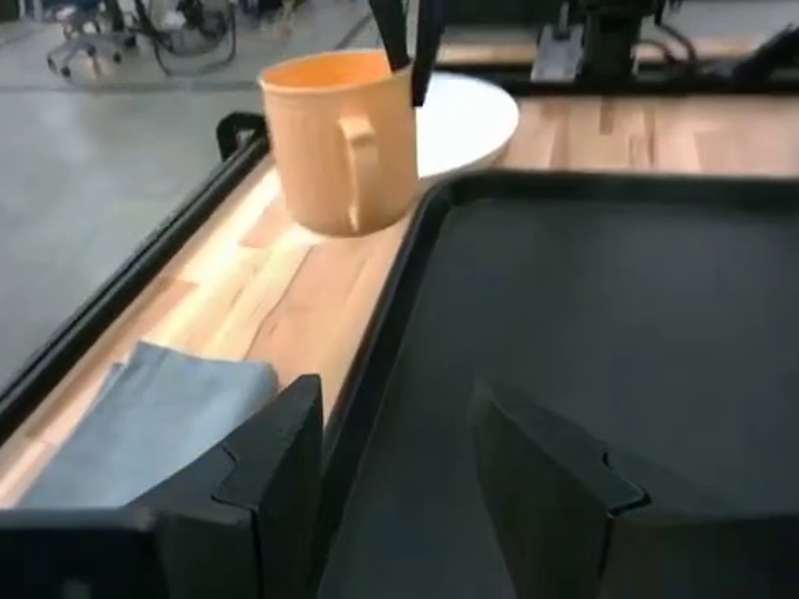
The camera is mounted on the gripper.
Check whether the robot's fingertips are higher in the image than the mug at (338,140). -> no
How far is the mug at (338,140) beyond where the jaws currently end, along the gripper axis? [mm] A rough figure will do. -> 315 mm
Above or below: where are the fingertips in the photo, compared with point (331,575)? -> above
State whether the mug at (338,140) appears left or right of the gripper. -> left
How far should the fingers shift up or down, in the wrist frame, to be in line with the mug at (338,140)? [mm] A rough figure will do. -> 33 mm up
